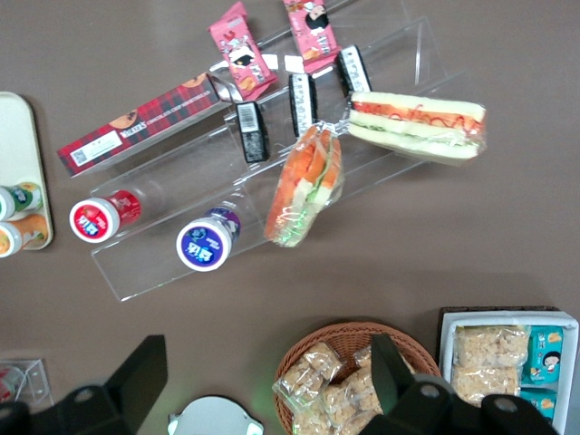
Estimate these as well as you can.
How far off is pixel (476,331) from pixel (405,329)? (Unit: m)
Around 0.117m

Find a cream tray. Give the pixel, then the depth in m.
(18,163), 0.591m

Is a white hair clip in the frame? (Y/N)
N

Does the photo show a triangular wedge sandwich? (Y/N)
Y

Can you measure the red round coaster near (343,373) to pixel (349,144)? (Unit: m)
Not found

